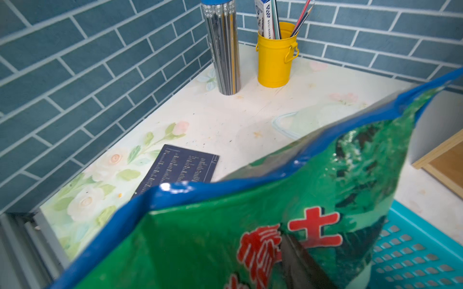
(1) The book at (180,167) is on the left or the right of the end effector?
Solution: Left.
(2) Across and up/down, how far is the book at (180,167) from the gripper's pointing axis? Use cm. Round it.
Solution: Left by 11 centimeters / down by 10 centimeters.
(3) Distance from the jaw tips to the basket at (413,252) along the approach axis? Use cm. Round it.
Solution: Approx. 6 centimeters.
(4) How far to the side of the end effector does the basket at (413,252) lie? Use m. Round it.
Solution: Right by 0.21 meters.
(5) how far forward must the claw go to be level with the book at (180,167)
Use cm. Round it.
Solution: Approx. 23 centimeters.
